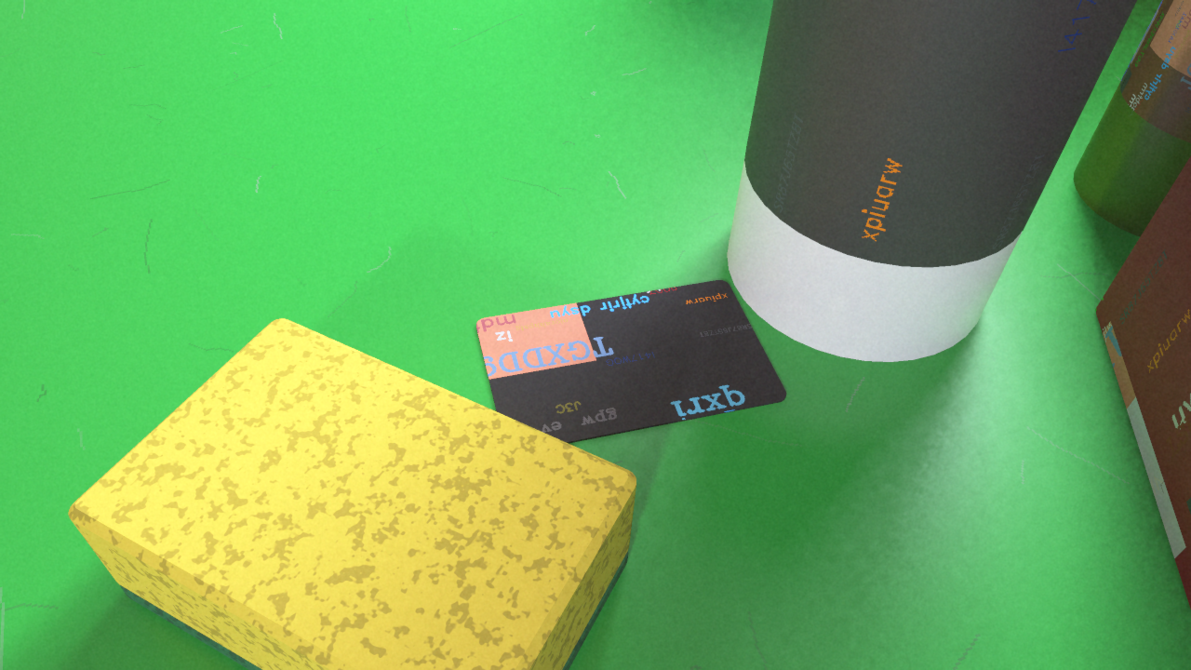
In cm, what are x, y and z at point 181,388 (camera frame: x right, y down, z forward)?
(-12.2, 1.6, 26.2)

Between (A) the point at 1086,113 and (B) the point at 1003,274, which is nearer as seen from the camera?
(B) the point at 1003,274

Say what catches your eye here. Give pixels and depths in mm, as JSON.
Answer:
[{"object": "sponge", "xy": [359, 519], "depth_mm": 190}]

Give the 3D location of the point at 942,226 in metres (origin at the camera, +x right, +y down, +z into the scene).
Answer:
(0.093, -0.029, 0.239)

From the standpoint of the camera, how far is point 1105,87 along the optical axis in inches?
15.67

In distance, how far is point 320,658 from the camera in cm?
17.1

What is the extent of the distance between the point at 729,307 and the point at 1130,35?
0.956ft

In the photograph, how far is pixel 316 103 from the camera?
36.8 cm

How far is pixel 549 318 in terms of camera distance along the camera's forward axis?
0.937 ft

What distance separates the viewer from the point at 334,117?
1.185 ft

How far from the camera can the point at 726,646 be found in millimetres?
213

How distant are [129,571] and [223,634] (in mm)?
26

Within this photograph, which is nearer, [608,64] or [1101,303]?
[1101,303]

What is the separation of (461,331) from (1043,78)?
0.175 meters

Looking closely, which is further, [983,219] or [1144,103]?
[1144,103]

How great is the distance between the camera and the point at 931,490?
246 mm

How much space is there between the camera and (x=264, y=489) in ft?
0.639

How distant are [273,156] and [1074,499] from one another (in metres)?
0.296
